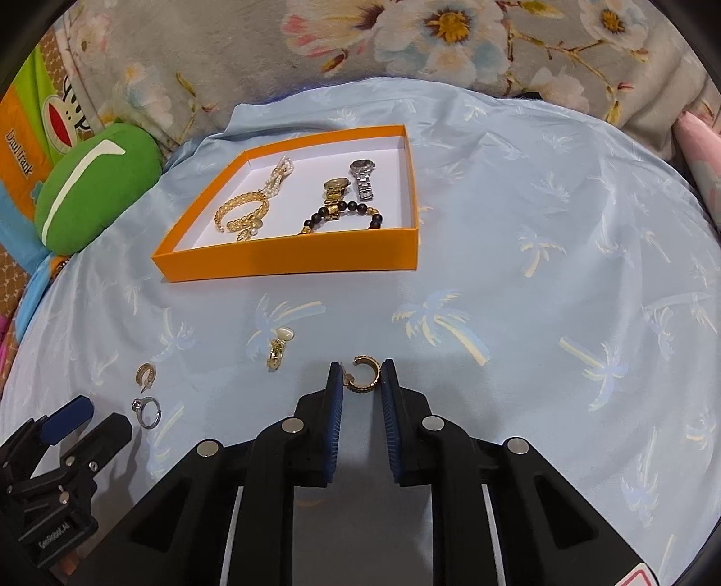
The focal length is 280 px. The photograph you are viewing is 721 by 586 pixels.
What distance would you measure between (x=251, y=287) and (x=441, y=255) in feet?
0.420

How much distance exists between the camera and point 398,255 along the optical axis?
0.524 feet

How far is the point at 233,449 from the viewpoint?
0.069 m

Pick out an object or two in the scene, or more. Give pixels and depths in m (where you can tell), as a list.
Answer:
- gold hoop earring [363, 374]
- orange box [289, 262]: 0.171 m
- silver ring [147, 410]
- gold clip earring [280, 347]: 0.145 m

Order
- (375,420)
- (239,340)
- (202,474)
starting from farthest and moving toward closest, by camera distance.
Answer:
(239,340) > (375,420) > (202,474)

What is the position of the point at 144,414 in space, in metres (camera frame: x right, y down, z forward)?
(-0.136, 0.070, 0.125)

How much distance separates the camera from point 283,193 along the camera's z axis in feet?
0.848

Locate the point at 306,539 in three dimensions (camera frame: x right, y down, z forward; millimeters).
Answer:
(-23, 98, 83)

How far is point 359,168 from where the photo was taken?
25.1cm

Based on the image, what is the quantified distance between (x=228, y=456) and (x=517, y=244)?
199mm

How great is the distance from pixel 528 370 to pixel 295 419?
4.27 inches

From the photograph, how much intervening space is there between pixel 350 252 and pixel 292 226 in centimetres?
8.3

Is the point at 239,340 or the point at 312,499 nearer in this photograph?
the point at 312,499

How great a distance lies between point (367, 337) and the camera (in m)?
0.143

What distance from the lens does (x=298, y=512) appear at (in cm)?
9.2

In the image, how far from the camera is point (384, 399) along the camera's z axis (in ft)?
0.340

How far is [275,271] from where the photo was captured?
0.178 m

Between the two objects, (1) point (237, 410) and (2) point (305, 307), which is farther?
(2) point (305, 307)
